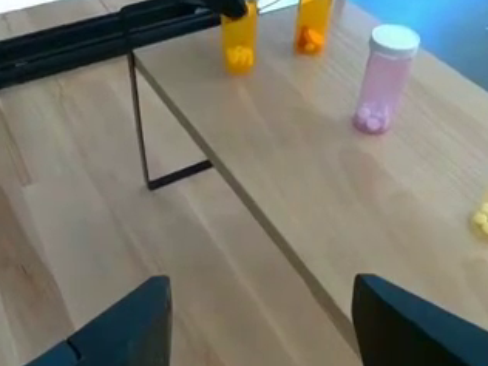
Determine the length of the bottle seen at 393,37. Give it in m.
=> 0.065
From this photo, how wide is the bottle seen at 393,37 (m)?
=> 0.024
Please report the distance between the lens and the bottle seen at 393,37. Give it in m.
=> 0.274
